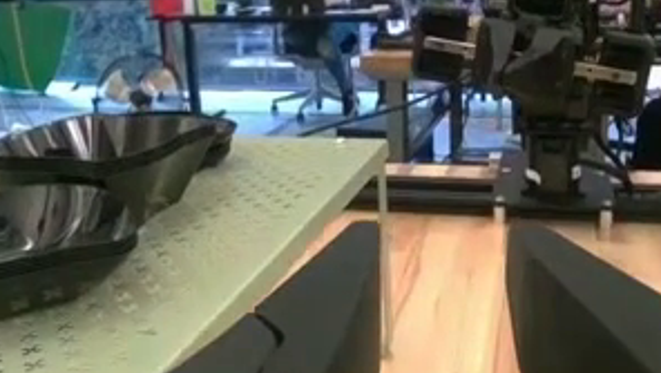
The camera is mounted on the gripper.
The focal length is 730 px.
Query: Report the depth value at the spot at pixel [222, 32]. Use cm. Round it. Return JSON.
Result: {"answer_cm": 406}
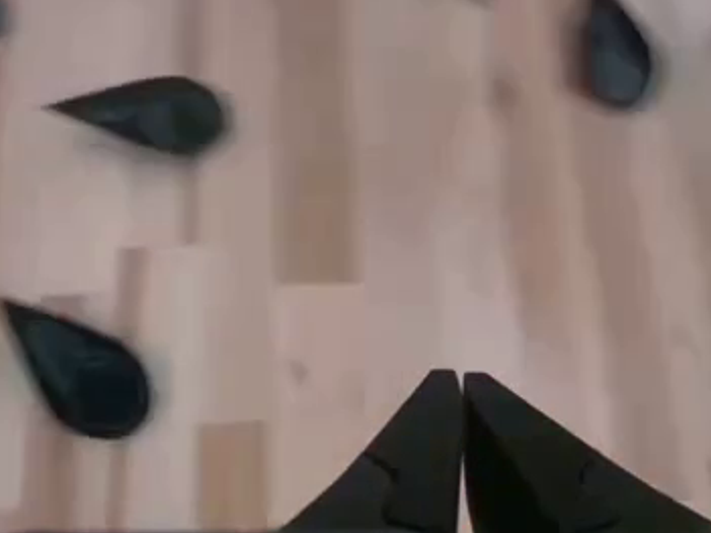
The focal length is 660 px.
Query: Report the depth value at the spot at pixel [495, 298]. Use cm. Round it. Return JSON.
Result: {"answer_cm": 37}
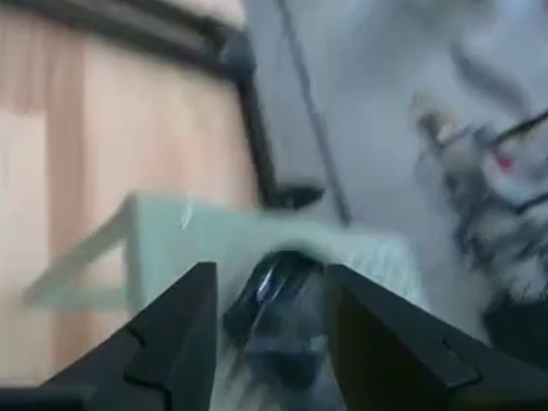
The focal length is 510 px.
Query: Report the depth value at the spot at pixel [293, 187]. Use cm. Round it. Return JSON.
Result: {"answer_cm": 54}
